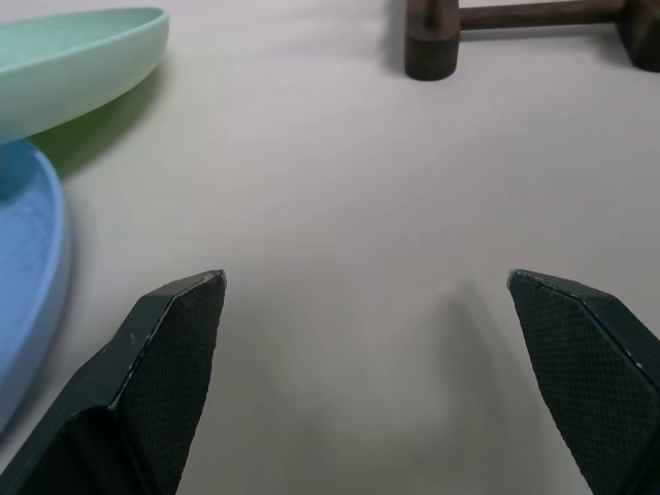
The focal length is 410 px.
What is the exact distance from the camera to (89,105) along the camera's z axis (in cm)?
16.6

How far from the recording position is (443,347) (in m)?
0.113

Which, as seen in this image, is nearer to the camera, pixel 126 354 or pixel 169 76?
pixel 126 354

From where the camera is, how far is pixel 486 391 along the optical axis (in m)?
0.104

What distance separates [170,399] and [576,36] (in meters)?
0.241

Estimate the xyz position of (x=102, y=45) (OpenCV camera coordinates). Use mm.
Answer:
(-89, -80, 157)

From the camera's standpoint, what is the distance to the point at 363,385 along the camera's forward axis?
0.109 m

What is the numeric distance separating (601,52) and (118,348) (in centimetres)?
23.7

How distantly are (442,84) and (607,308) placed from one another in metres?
0.150

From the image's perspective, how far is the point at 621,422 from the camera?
63 mm

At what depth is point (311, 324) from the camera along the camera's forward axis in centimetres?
12.0

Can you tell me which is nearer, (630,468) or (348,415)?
(630,468)

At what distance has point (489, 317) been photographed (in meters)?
0.116

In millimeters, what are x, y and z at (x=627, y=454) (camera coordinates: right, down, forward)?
(46, 32, 62)

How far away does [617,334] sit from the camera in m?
0.067

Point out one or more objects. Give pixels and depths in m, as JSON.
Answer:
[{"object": "green plate", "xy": [71, 63], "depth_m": 0.149}, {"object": "blue plate", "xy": [26, 258], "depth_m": 0.141}]

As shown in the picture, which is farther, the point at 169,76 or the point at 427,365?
the point at 169,76
